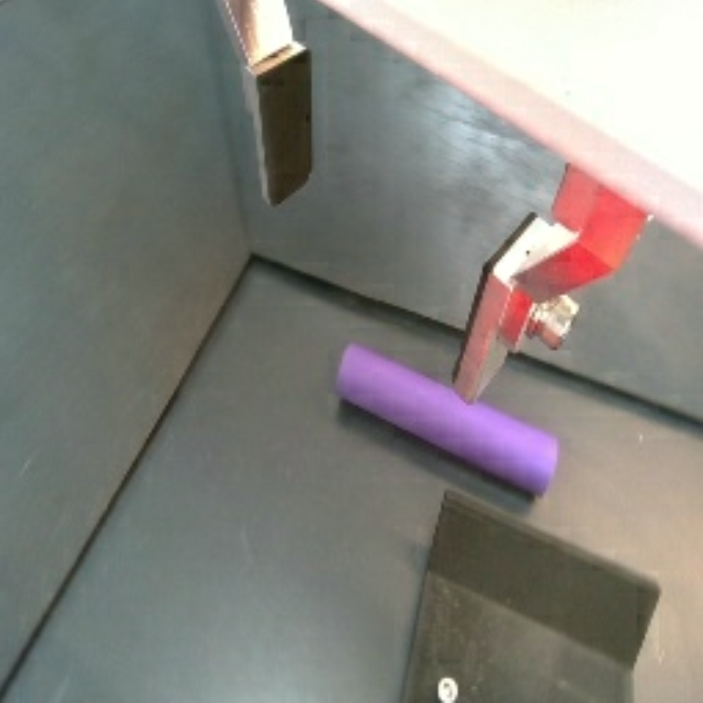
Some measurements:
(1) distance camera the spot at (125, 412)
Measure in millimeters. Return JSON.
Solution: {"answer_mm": 295}
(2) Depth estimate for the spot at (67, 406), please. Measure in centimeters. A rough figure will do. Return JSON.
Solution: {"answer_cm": 27}
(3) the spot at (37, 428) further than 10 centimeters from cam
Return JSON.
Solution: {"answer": true}
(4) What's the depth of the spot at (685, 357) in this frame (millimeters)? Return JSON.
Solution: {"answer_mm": 319}
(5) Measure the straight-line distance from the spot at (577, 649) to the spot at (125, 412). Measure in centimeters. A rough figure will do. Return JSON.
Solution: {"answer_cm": 31}
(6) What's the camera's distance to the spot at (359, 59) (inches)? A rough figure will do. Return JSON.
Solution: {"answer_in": 14}
